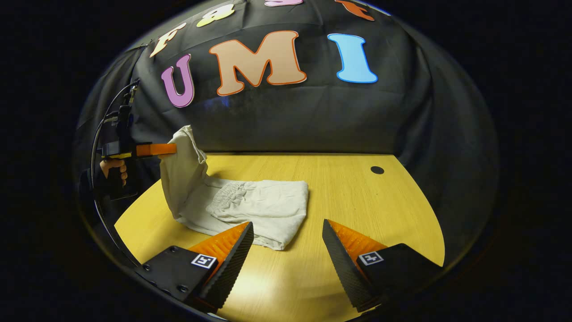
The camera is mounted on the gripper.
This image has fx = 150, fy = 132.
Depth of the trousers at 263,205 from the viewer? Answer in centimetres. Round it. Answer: 35 cm
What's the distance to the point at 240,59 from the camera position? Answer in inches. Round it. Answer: 16 in
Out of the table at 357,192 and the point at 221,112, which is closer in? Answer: the table at 357,192
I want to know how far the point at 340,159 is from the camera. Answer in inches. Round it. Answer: 23 in
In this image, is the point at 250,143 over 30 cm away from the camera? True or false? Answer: true
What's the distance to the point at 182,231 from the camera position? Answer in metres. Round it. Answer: 0.28 m
